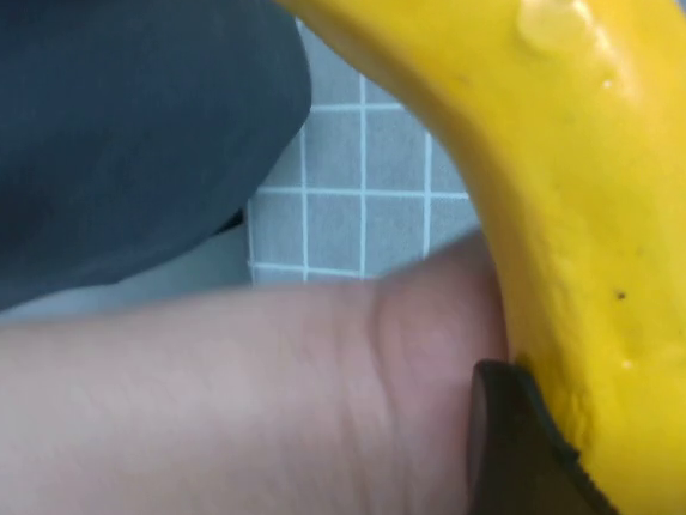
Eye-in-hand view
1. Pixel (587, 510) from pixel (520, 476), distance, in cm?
Estimated: 0.9 centimetres.
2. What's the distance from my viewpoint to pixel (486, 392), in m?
Roughly 0.103 metres from the viewpoint.
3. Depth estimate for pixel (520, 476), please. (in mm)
The depth is 76 millimetres.
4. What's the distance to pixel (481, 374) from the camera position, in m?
The camera is 0.111 metres from pixel (481, 374).
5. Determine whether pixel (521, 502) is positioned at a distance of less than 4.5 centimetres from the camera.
no
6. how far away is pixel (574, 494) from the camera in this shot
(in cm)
I'd estimate 7.2 centimetres.
